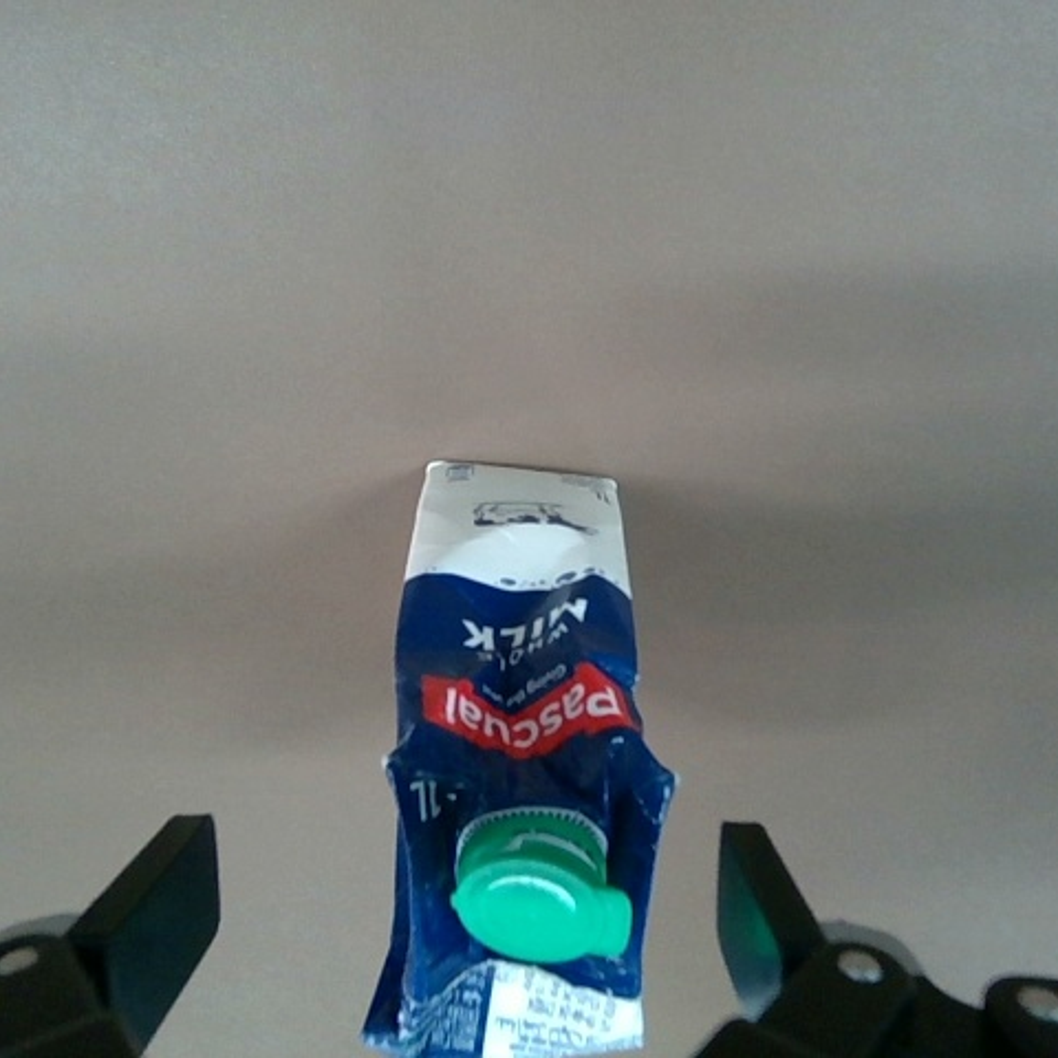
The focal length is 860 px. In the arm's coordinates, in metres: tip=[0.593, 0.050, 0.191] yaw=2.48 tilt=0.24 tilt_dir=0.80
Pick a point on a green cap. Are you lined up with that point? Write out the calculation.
Green cap: pixel (534, 898)
Where the gripper would land: (476, 842)
Error right in the image: about 0.012 m
Error up in the image: about -0.009 m
Image right, in the arm's axes = (cos(yaw), sin(yaw)) = (cos(2.48), sin(2.48)) = (-0.789, 0.614)
Image up, in the arm's axes = (-sin(yaw), cos(yaw)) = (-0.614, -0.789)
Move = error right * image right + error up * image up = 0.012 * (-0.789, 0.614) + (-0.009) * (-0.614, -0.789) = (-0.004, 0.014) m
Target = tip + move = (0.593, 0.050) + (-0.004, 0.014) = (0.589, 0.064) m
Distance to move = sqrt((-0.004)^2 + 0.014^2) = 0.015 m
Lined up (within 0.02 m)? 0.015 < 0.02, so yes
